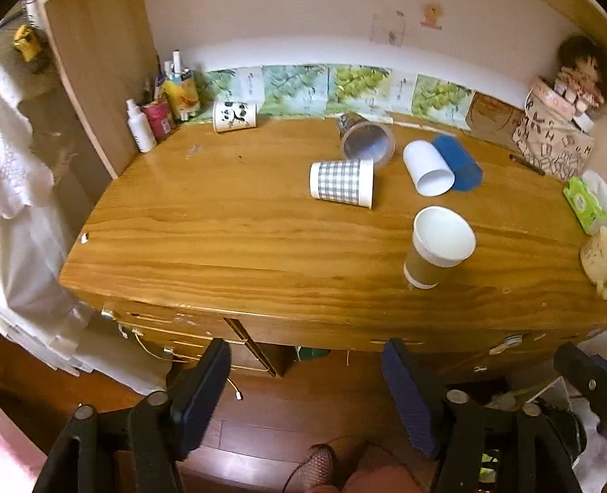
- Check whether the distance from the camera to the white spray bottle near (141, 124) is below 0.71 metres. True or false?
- true
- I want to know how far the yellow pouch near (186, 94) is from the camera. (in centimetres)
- 53.2 centimetres
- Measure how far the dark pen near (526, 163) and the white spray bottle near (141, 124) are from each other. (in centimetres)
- 88.4 centimetres
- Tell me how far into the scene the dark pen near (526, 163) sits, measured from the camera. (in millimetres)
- 482 millimetres
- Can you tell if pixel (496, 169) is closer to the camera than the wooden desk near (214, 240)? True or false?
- false
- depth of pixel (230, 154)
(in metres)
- 0.483 metres
